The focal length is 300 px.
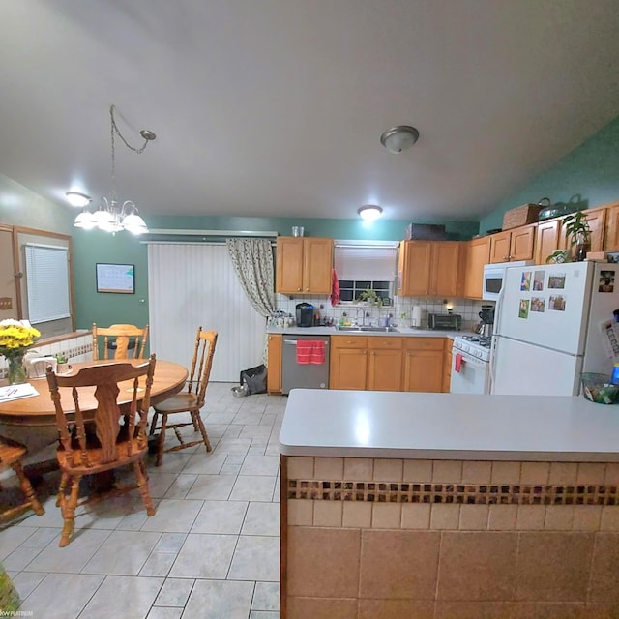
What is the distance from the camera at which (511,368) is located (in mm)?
2197

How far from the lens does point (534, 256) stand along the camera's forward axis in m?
2.65

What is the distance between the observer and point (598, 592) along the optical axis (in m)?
1.05

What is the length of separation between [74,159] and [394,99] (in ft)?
9.75

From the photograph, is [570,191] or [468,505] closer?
[468,505]

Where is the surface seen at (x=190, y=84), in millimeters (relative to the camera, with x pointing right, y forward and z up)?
(-823, 2057, 1549)

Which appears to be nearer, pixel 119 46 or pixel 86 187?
pixel 119 46

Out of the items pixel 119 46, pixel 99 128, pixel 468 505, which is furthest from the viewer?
pixel 99 128

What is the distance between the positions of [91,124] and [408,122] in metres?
2.57

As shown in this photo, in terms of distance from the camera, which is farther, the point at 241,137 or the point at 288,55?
the point at 241,137

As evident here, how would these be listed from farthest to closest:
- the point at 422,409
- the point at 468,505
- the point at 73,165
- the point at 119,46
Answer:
the point at 73,165
the point at 119,46
the point at 422,409
the point at 468,505

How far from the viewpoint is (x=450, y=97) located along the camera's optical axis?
6.89 ft

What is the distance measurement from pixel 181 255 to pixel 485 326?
4.02 meters

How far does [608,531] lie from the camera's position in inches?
40.5

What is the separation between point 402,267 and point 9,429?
4277 mm

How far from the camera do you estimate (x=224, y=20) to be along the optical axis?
1.67 metres

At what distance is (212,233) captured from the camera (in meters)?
4.07

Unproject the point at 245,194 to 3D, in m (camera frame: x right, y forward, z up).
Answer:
(-0.76, 3.51, 1.35)

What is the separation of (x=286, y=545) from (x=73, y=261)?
179 inches

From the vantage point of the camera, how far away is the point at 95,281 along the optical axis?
412 centimetres

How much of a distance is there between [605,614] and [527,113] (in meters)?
2.85

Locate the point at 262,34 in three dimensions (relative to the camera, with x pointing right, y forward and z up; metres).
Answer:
(-0.27, 1.74, 1.60)

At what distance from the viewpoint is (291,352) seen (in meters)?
3.72
